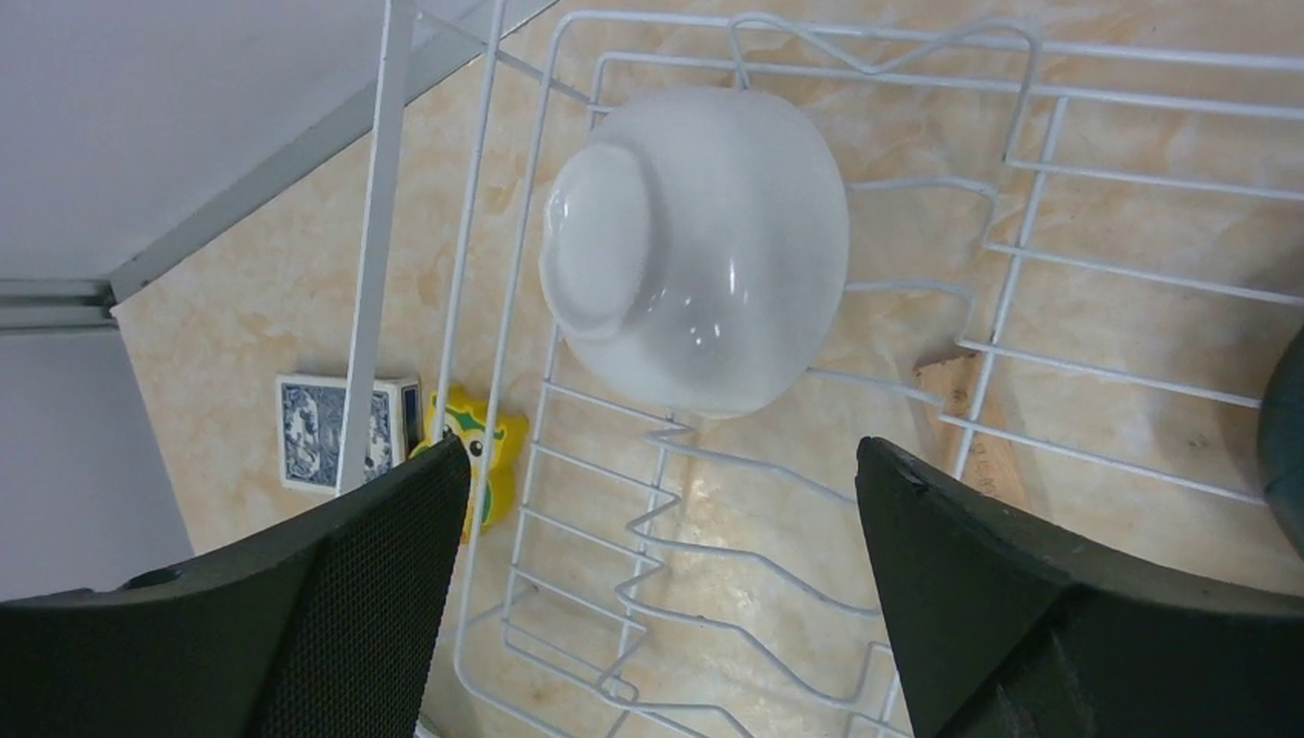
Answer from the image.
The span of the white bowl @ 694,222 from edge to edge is 9 cm.
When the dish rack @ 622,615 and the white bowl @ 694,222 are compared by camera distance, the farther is the dish rack.
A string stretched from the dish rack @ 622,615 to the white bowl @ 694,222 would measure 21 cm.
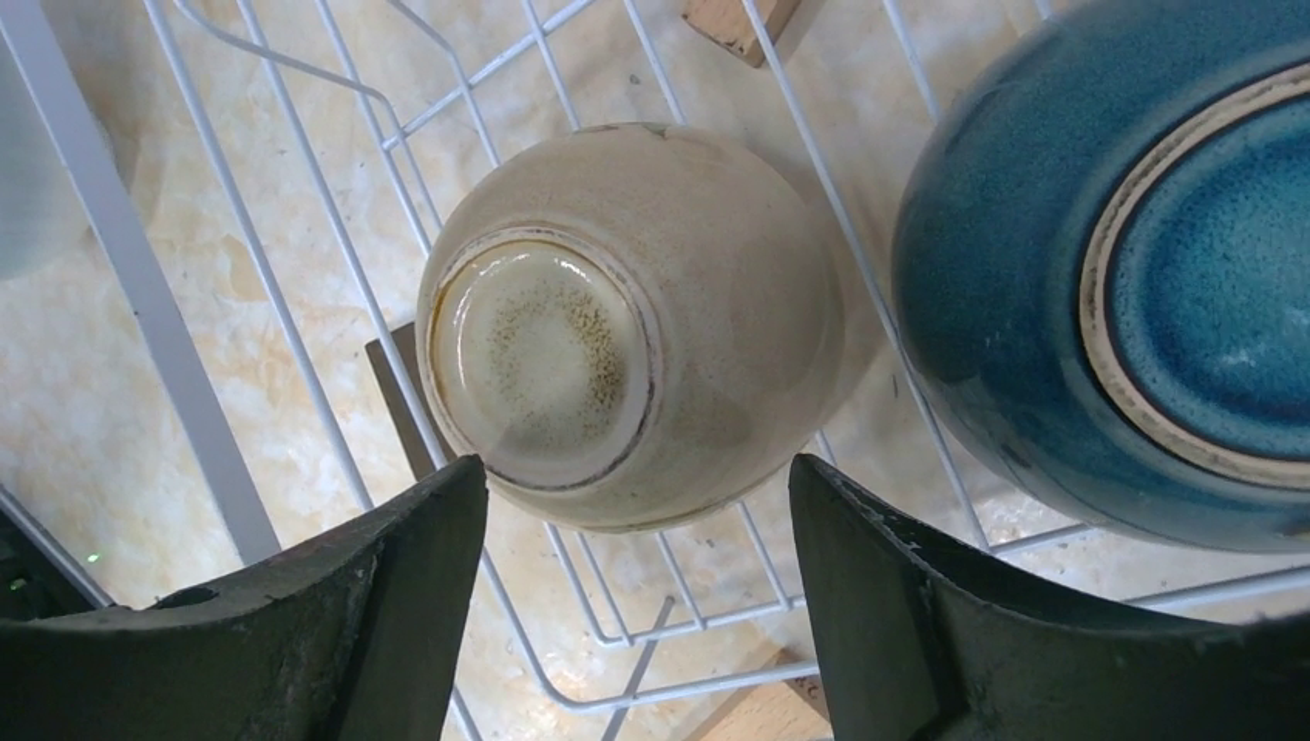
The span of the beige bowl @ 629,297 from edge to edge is 10 cm.
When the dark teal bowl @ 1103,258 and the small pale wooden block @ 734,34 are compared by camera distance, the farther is the small pale wooden block.
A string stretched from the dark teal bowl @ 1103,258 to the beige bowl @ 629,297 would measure 8 cm.
